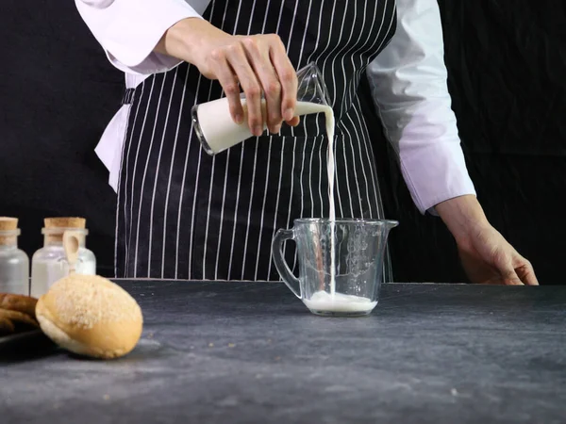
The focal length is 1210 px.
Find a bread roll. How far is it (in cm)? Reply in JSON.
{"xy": [91, 317], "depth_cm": 113.3}
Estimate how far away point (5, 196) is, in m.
2.620
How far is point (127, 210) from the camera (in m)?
2.060
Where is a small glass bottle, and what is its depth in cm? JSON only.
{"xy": [57, 256], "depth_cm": 143.2}
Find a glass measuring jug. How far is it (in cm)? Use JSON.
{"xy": [346, 263], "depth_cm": 141.5}
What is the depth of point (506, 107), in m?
2.600
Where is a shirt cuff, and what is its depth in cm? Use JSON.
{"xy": [436, 174], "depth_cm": 217.9}
